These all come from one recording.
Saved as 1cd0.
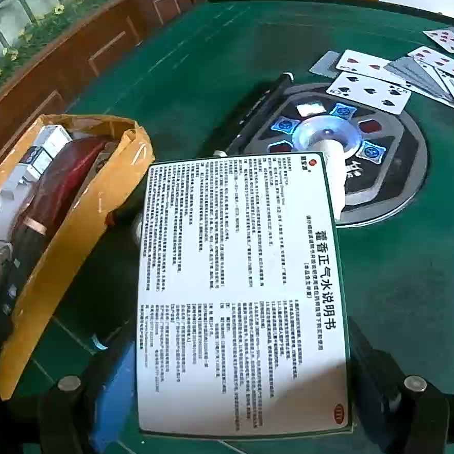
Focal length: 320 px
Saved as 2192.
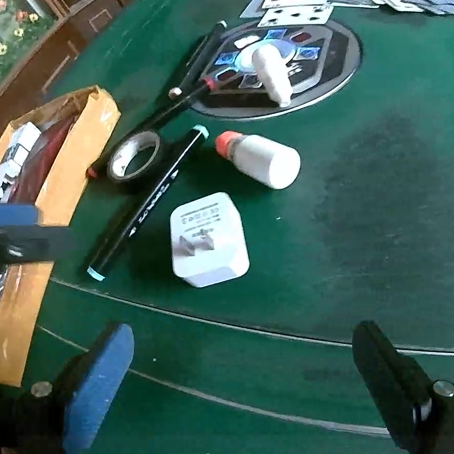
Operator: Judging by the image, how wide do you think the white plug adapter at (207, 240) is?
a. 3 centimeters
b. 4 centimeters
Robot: b
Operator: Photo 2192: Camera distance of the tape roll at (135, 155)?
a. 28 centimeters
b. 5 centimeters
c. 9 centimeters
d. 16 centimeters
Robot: a
